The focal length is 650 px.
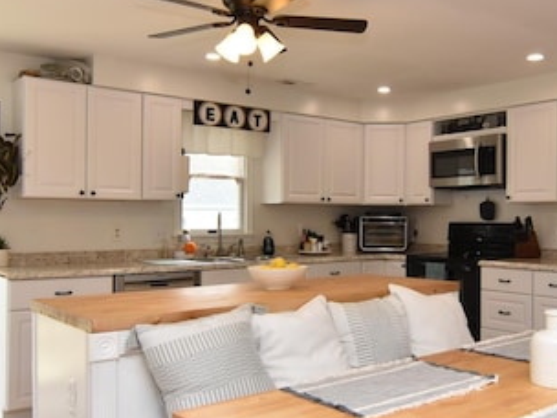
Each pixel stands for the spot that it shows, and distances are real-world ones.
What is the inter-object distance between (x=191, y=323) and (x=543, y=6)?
94.7 inches

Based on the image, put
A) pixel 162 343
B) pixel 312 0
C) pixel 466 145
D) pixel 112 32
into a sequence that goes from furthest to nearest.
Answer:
pixel 466 145 → pixel 112 32 → pixel 312 0 → pixel 162 343

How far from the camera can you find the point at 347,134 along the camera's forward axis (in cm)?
581

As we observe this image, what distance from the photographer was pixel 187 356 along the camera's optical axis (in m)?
2.03

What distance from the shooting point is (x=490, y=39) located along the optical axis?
384 centimetres

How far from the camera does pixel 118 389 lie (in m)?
2.16

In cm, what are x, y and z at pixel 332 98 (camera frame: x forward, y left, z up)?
(575, -49, 98)

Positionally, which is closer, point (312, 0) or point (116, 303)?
point (116, 303)

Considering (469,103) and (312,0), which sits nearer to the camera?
(312,0)

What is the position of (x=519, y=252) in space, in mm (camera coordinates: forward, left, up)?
(4871, -1882, -336)

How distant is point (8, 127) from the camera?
4.56 meters

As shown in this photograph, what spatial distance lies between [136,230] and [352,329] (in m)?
2.98

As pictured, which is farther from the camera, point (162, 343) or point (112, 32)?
point (112, 32)

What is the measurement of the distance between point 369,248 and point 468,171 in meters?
1.13

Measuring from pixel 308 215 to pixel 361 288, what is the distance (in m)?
3.12

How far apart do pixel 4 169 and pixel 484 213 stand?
3.65 m

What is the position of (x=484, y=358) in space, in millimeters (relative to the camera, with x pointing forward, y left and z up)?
(2093, -691, -500)

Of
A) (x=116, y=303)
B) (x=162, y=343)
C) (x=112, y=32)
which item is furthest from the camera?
(x=112, y=32)

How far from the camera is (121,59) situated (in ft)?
15.3

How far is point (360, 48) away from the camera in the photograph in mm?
4167

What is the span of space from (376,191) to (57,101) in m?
2.79

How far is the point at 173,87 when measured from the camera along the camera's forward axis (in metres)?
4.87

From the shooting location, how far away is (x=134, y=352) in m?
2.18
